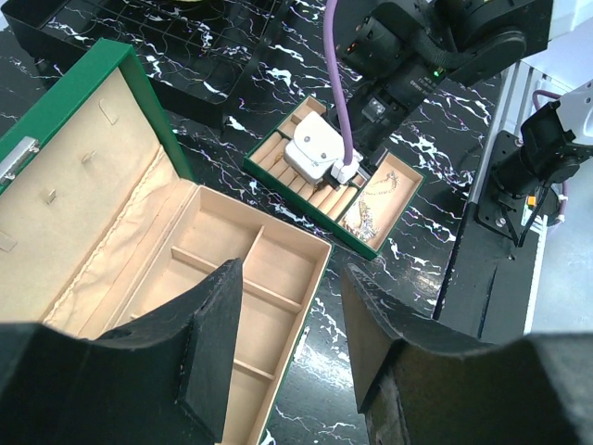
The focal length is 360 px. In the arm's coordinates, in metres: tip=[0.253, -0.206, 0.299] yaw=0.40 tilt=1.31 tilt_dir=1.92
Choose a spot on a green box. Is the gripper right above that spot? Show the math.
Green box: pixel (345, 234)
Spot straight below the gripper: (245, 350)
Gap right in the image ~ 0.116 m
Gap up in the image ~ 0.146 m
Image right, in the arm's axes = (cos(yaw), sin(yaw)) = (cos(0.40), sin(0.40)) = (0.921, 0.389)
Image up, in the arm's axes = (-sin(yaw), cos(yaw)) = (-0.389, 0.921)
Move = gap right * image right + gap up * image up = 0.116 * (0.921, 0.389) + 0.146 * (-0.389, 0.921) = (0.050, 0.180) m
Goal = tip + move = (0.253, -0.206) + (0.050, 0.180) = (0.303, -0.026) m
Distance to move = sqrt(0.050**2 + 0.180**2) = 0.187 m
Lined up (within 0.02 m)? 0.187 >= 0.02, so no
